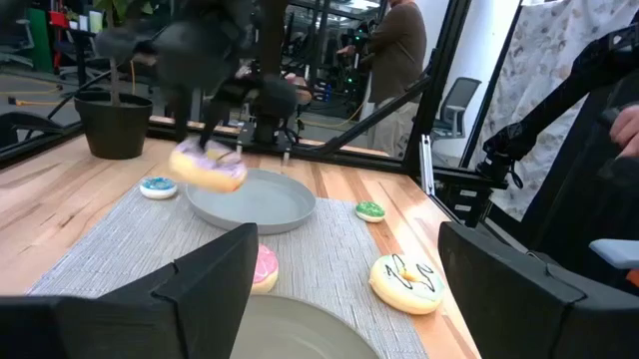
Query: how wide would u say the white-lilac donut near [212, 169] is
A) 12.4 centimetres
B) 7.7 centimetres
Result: B) 7.7 centimetres
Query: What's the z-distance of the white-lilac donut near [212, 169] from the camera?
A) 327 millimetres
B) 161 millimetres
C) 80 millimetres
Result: A) 327 millimetres
